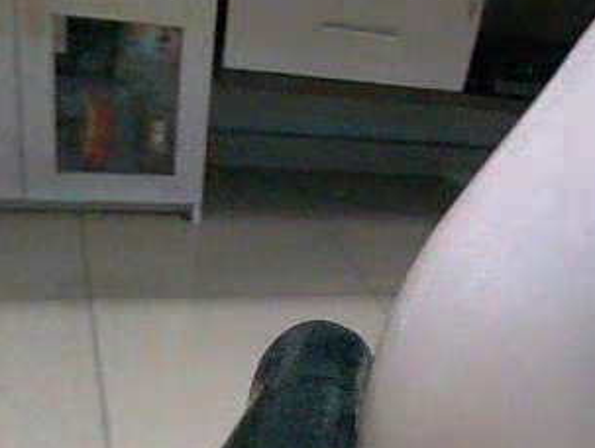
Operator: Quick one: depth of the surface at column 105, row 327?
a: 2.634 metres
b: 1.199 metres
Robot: b
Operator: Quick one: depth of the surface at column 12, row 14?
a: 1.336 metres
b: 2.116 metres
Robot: a
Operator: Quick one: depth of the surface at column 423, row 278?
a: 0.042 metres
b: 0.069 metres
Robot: b
